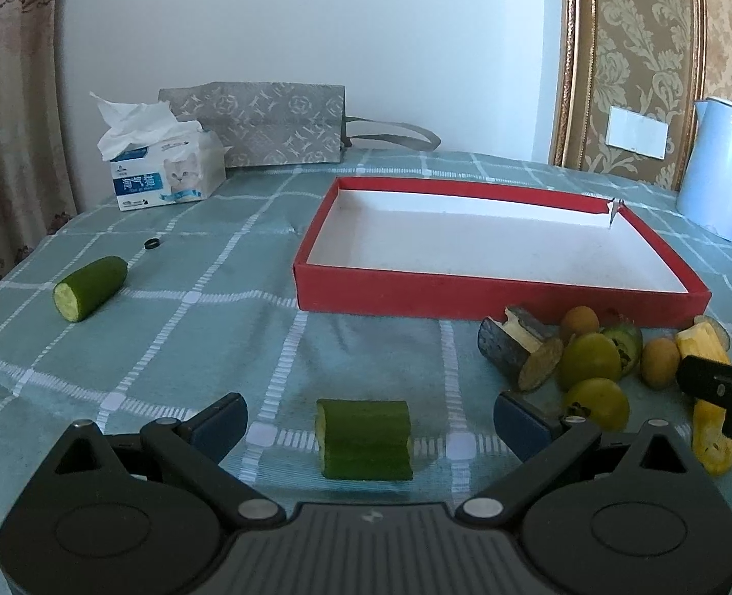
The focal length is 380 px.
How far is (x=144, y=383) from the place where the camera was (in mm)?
189

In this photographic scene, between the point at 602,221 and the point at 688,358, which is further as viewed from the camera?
the point at 602,221

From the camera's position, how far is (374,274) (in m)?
0.224

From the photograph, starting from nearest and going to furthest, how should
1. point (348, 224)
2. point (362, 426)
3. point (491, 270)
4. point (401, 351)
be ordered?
point (362, 426) → point (401, 351) → point (491, 270) → point (348, 224)

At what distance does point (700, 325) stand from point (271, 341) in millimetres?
268

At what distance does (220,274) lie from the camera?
0.948ft

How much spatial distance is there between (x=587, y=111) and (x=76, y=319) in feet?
2.932

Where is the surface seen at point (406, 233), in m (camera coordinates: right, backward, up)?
(0.036, -0.343, 0.058)

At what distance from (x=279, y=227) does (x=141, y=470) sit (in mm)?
300

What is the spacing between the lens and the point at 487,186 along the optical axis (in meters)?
0.380

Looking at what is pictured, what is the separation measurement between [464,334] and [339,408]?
0.375 feet

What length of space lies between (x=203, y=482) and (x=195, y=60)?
0.945 meters

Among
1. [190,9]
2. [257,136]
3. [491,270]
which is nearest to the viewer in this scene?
[491,270]

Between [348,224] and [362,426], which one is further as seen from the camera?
[348,224]

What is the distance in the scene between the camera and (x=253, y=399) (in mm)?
184

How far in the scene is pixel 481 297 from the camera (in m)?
0.228

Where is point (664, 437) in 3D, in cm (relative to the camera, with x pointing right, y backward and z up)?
(7.6, -7.1, -3.5)

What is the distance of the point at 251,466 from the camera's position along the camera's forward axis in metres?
0.151

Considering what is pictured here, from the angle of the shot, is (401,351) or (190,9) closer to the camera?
(401,351)

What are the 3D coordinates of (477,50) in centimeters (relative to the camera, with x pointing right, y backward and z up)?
(23.8, -67.7, 53.4)

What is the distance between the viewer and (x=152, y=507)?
54mm

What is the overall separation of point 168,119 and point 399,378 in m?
0.420

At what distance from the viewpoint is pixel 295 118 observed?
1.676 ft
